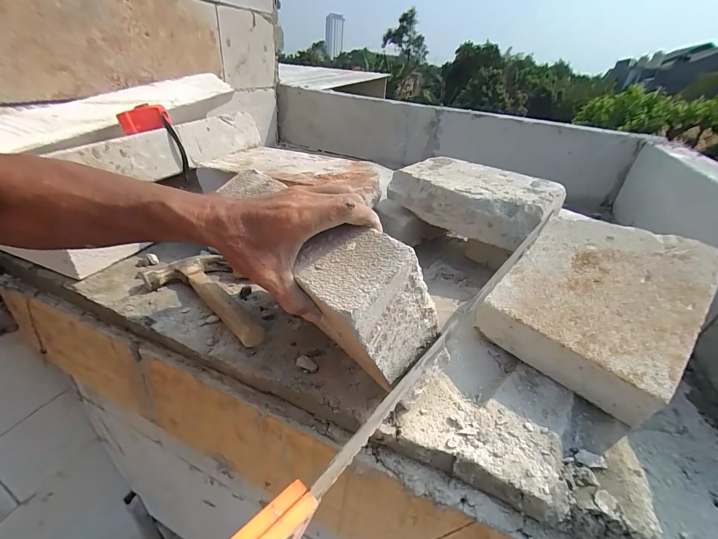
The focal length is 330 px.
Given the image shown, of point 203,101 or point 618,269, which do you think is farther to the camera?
point 203,101

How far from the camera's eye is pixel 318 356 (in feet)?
1.406

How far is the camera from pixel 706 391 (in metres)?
0.430

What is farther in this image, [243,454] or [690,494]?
[243,454]

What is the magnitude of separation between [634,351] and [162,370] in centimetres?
59.6

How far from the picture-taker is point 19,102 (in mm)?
582

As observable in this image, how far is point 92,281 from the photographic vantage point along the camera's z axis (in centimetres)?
52.8

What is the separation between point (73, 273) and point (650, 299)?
0.801m

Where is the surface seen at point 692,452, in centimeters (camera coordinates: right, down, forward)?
(35.0, 19.2, 34.8)

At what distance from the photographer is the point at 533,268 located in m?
0.444

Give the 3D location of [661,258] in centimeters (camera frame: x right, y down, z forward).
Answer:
(39.5, -1.4, 43.2)

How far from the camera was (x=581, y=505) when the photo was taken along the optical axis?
0.303m

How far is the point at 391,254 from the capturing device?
24.2 centimetres

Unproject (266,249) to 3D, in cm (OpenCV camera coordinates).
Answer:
(-7.2, -1.5, 25.6)

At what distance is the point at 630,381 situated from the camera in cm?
33.4

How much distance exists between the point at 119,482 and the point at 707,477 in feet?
4.483

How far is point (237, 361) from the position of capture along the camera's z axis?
1.381 feet

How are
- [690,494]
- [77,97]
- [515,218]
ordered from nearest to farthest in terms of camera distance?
[690,494] < [515,218] < [77,97]

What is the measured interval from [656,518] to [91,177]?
57.2cm

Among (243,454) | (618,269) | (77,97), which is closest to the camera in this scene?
(618,269)

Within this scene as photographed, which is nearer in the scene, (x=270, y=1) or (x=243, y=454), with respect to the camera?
(x=243, y=454)

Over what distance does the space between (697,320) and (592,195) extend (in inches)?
30.28

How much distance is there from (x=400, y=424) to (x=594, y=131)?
103.3cm
